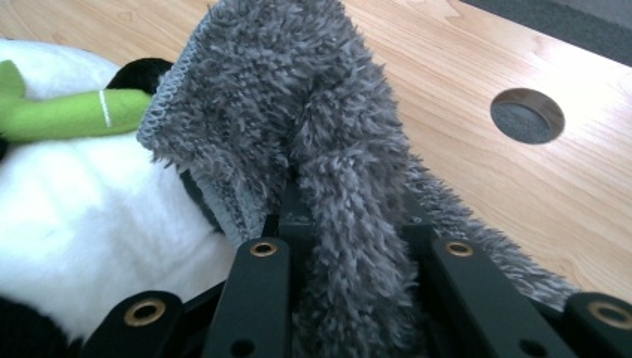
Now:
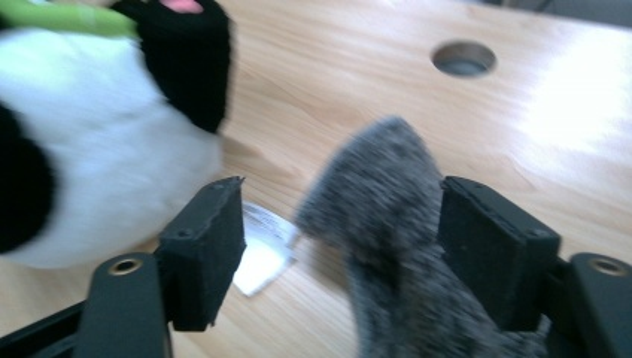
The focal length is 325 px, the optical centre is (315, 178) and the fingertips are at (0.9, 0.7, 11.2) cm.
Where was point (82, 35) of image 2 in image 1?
[95, 138]
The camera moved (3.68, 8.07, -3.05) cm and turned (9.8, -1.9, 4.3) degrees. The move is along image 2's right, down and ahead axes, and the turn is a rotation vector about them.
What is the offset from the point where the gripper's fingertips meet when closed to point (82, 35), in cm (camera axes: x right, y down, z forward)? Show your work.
Match in image 1: (95, 138)
Lens distortion: small
Without the rotation = (95, 138) rotated by (-9.8, 1.9, -4.3) degrees = (111, 210)
Shift in y = 210 - 35 = 175 px
Pixels from centre = 210 - 178 = 32 px
Depth = (focal length * move down - pixels from centre * move ahead) / shift = (325 * 8.07 - 32 * (-3.05)) / 175 = (2622.75 - (-97.6)) / 175 = 2720.35 / 175 = 15.5 cm
Right of the camera = (x - centre x) * depth / focal length = (82 - 315) * 15.5 / 325 = -11.1 cm
Down from the camera = (y - centre y) * depth / focal length = (35 - 178) * 15.5 / 325 = -6.8 cm
From the fingertips = (right, down, depth) - fingertips = (-11.1, -6.8, 15.5) - (0.9, 0.7, 11.2) = (-12.0, -7.5, 4.3) cm
Would the fingertips close on that exact spot? no
